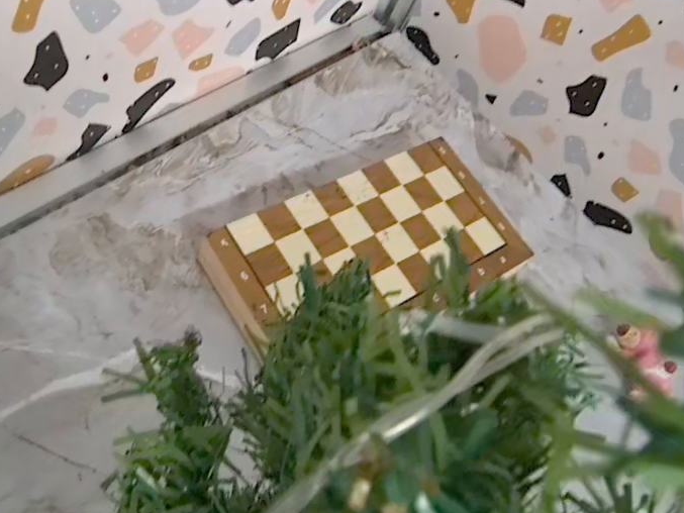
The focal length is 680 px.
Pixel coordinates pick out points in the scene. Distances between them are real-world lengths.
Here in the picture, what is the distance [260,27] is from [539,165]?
1.021 feet

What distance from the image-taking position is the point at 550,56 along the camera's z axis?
64.5 centimetres

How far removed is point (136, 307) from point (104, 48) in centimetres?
16.6

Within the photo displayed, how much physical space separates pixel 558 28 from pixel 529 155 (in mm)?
123

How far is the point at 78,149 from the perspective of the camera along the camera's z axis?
497 mm

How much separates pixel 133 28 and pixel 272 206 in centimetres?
15.1

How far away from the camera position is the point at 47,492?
36.3cm

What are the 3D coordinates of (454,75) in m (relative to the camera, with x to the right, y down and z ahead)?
(0.110, -0.175, 0.717)

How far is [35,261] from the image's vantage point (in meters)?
0.428

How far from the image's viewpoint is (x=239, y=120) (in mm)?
561

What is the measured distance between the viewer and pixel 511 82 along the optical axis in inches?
26.80

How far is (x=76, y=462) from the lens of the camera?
14.83 inches

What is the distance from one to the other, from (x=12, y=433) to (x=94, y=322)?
0.263 feet

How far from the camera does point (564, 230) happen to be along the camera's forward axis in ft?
2.095

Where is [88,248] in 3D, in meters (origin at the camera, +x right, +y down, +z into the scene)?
(-0.175, -0.004, 0.447)

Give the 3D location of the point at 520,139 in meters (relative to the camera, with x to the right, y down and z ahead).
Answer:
(0.173, -0.110, 0.707)

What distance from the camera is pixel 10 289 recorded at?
0.411 metres
